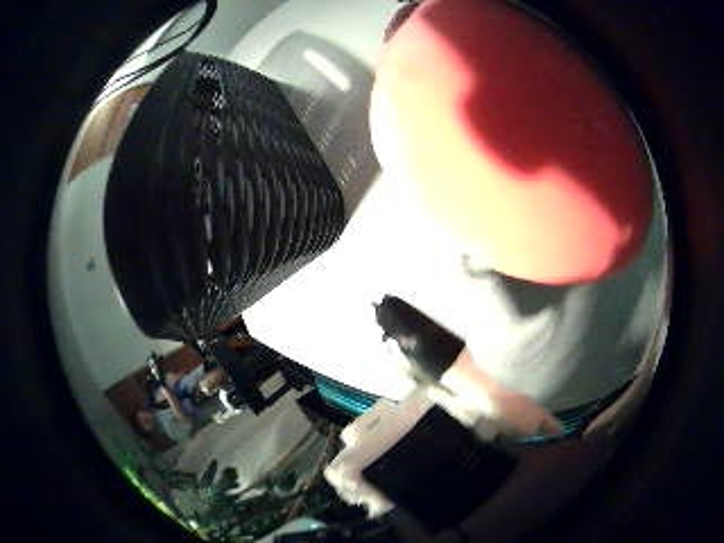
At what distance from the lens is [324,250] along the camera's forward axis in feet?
0.46

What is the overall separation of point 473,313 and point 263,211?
0.459 feet

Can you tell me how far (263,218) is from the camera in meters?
0.07

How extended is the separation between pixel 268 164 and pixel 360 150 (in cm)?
7.1

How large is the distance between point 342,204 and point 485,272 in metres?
0.11

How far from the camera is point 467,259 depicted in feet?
0.32

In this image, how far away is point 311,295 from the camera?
7.41 inches

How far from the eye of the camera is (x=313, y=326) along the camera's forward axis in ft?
0.67

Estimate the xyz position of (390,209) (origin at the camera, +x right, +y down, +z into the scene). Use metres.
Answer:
(0.022, -0.041, 0.115)

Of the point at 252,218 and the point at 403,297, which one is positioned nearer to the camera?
the point at 252,218

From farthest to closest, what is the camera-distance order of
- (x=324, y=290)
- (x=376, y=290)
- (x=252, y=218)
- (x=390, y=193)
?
(x=324, y=290) > (x=376, y=290) > (x=390, y=193) > (x=252, y=218)

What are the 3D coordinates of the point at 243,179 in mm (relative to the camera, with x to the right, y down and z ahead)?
(-47, -36, 57)

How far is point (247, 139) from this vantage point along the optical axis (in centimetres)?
6.3

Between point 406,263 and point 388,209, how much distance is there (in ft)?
0.14

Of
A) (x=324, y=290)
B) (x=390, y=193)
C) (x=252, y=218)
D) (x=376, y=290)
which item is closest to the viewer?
(x=252, y=218)

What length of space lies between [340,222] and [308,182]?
40mm

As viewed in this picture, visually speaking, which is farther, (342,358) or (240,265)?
(342,358)

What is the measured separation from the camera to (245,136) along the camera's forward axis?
0.204 ft

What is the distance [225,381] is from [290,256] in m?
0.88

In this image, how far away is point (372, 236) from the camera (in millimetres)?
128

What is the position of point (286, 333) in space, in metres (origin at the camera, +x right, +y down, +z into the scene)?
(-0.117, 0.108, 0.252)

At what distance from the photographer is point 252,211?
0.06 meters

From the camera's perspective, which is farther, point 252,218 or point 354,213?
point 354,213
